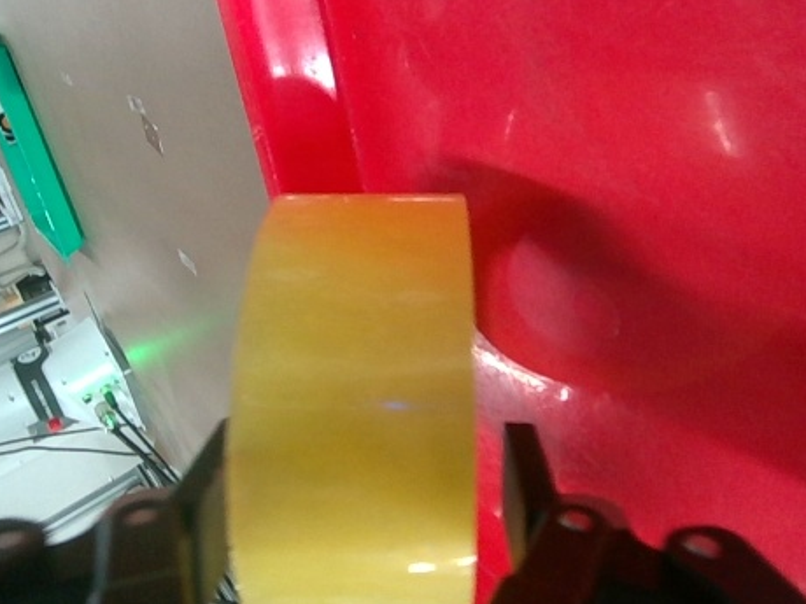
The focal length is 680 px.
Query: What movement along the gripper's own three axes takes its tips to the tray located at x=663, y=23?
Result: Relative to the jaws and in their own frame, the tray located at x=663, y=23 is 5.9 centimeters to the right, 10.0 centimeters up and 1.4 centimeters back.
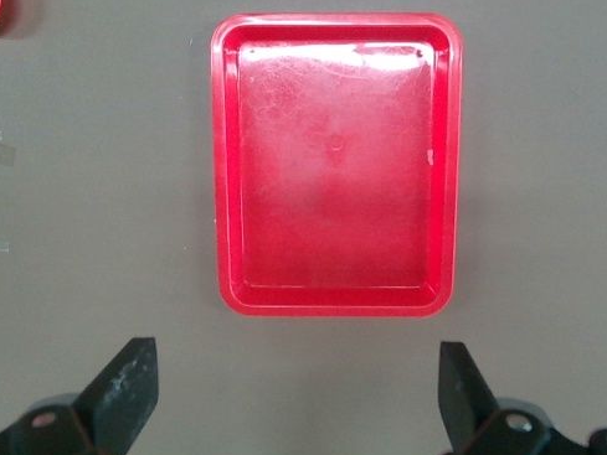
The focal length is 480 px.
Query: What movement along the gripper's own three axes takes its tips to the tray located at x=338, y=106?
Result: Relative to the jaws and in their own frame, the tray located at x=338, y=106 is 1.8 centimeters to the right, 9.5 centimeters up and 39.0 centimeters forward.
